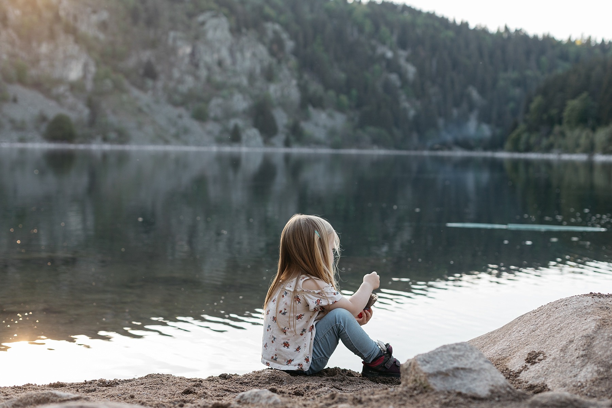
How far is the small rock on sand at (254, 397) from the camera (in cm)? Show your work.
Endpoints: (234, 399), (281, 400)
Actual size ≈ 32.8 cm
Size in pixels = √((281 − 234)² + (400 − 399)²) = 47 px
Focal length ≈ 630 px
Distance = focal length × actual size ÷ size in pixels = 630 × 32.8 ÷ 47 = 439.7 cm
